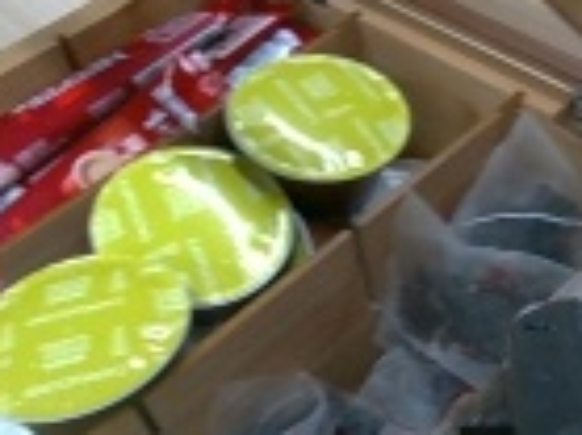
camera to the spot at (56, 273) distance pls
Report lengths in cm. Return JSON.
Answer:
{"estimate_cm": 24.7}
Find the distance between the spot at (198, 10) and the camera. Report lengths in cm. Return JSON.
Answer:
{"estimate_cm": 32.5}
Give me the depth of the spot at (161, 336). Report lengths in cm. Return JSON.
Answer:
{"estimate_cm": 22.2}
